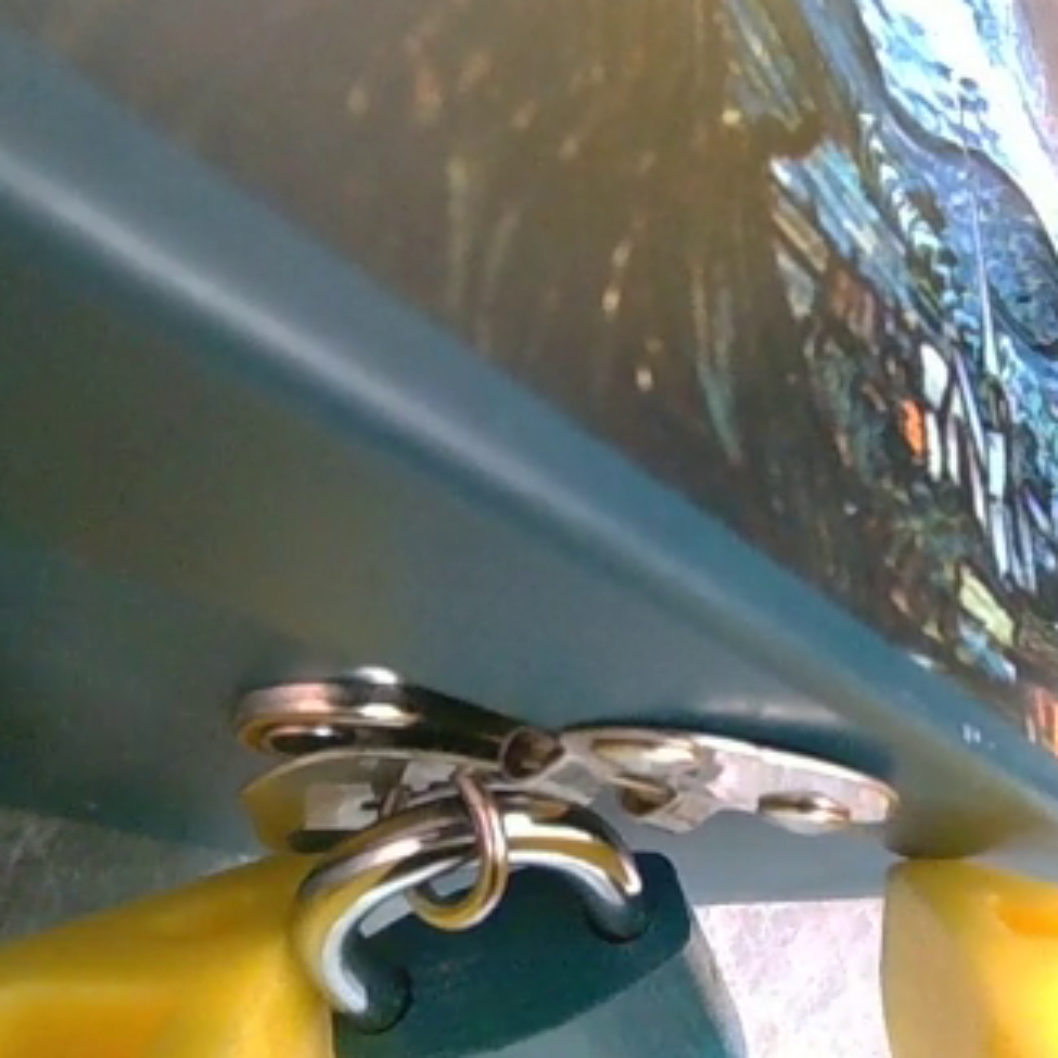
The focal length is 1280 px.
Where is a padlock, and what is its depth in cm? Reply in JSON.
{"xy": [535, 1040], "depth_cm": 8.1}
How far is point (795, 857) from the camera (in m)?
0.10
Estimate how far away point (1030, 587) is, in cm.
9.0
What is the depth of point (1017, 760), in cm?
8.0
